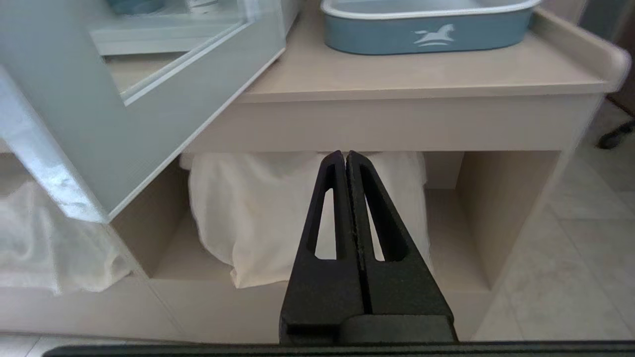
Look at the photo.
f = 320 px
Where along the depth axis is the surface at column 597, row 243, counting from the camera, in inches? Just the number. 49
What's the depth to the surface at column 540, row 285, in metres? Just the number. 1.14
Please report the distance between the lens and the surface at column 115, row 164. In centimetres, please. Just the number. 23
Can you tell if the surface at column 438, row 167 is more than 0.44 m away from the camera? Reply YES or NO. YES
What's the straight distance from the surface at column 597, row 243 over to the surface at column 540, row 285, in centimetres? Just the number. 35
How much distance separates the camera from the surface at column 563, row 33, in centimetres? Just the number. 46
